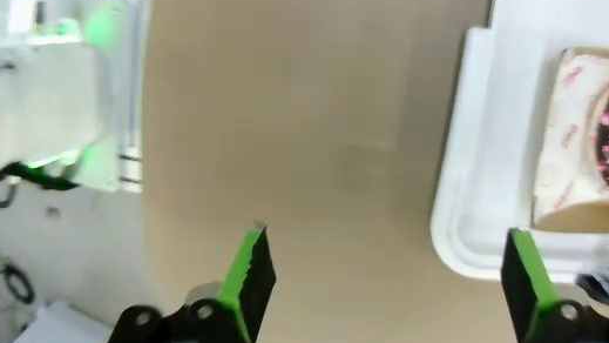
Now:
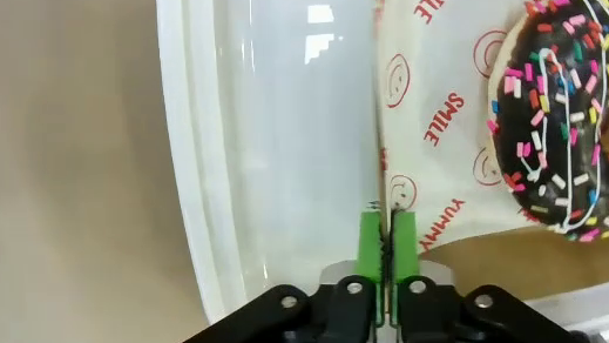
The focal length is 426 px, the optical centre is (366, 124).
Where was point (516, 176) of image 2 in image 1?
[601, 161]
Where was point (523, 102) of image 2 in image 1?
[608, 127]
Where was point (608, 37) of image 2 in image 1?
out of view
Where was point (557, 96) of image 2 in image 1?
out of view
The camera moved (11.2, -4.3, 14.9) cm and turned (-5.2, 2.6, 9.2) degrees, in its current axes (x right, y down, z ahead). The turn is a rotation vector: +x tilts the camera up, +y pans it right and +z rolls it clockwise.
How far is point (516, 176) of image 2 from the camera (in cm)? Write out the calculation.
Match in image 1: (601, 161)
Lens distortion: too large to triangulate
Depth by eye: about 13.4 cm
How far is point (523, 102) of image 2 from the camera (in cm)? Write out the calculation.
Match in image 1: (608, 127)
Lens distortion: too large to triangulate
Depth by eye: about 12.5 cm
